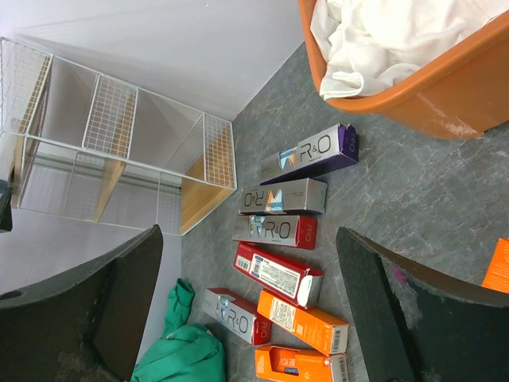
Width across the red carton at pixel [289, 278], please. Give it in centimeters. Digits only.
5.4
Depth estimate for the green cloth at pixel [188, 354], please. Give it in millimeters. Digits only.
582
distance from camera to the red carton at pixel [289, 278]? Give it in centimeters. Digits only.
45.7
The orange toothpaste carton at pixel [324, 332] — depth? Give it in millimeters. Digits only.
392
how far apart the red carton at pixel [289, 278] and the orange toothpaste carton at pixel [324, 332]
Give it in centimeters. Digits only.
9.1
